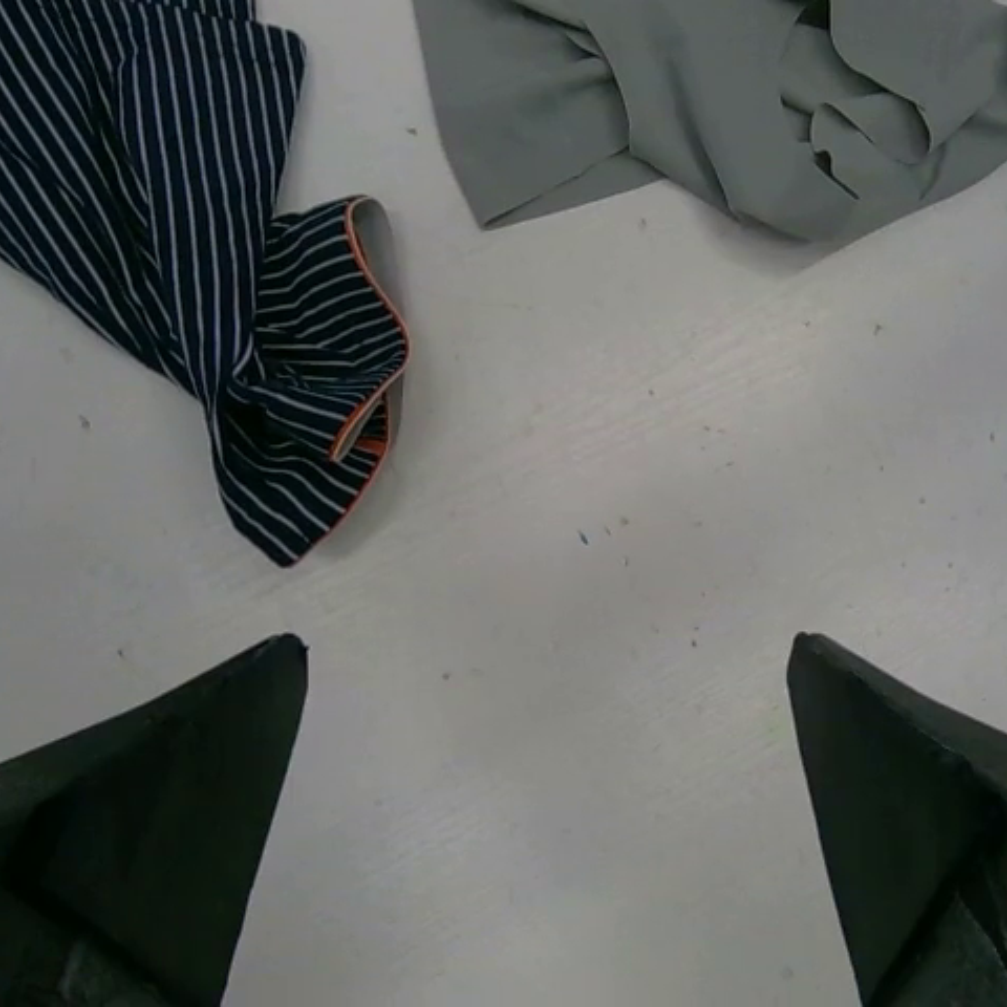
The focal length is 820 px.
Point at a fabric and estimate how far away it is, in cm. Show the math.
Location: (99, 137)
Opposite edges: (76, 312), (300, 83)
Span in the image = √((300 - 76)² + (312 - 83)²) = 320 px
Physical span ≈ 12.4 cm
Depth = focal length · physical span / span in the image = 820 · 12.4 / 320 = 31.8 cm
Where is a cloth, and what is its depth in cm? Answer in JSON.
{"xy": [817, 120], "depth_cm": 35.1}
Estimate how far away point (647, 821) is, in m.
0.336
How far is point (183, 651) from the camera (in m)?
0.315
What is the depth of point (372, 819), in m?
0.322
